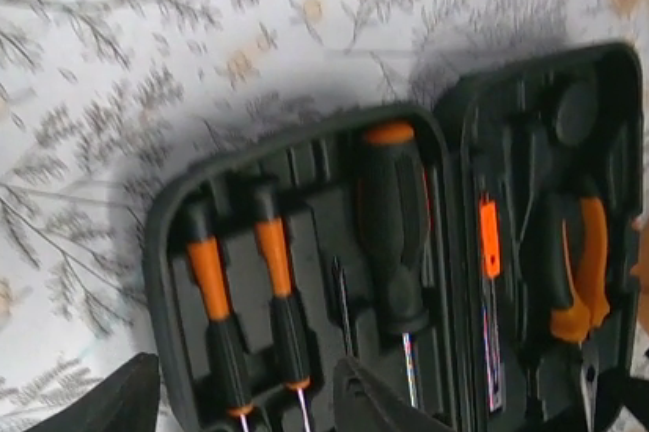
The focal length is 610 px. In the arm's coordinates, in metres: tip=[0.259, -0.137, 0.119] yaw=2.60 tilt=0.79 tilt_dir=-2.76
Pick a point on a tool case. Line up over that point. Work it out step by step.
Tool case: pixel (535, 131)
Spot straight below the gripper: (103, 273)
Error right in the picture ≈ 0.222 m
Error up in the picture ≈ 0.053 m
Picture right, in the arm's axes = (cos(yaw), sin(yaw)) = (cos(2.60), sin(2.60)) = (-0.857, 0.516)
Picture up, in the arm's axes = (-sin(yaw), cos(yaw)) = (-0.516, -0.857)
Move = error right × picture right + error up × picture up = 0.222 × (-0.857, 0.516) + 0.053 × (-0.516, -0.857) = (-0.218, 0.069) m
New position = tip + move = (0.259, -0.137) + (-0.218, 0.069) = (0.041, -0.068) m
Distance to move = √((-0.218)² + 0.069²) = 0.229 m
Lined up already (within 0.02 m)? 0.229 ≥ 0.02, so no
